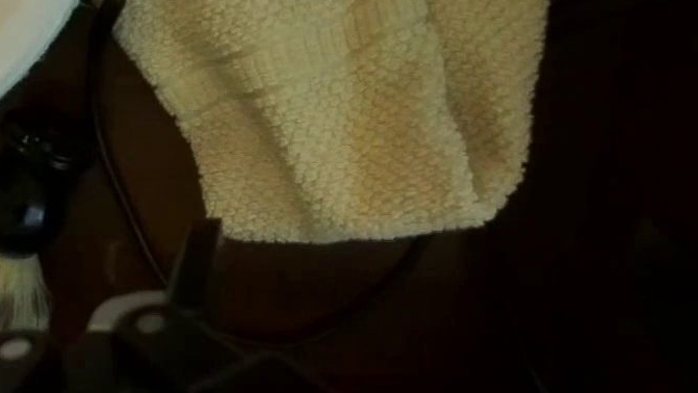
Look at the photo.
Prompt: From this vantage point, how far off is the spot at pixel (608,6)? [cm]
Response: It's about 31.1 cm away.

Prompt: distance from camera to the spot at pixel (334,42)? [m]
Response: 0.263 m, roughly.

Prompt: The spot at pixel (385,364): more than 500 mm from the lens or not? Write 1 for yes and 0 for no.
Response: 0

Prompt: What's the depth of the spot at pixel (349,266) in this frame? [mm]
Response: The camera is 360 mm from the spot at pixel (349,266).

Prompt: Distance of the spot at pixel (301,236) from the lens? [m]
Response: It's roughly 0.305 m from the lens.

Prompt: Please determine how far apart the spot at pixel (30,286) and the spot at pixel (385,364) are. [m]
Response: I'd say 0.174 m.

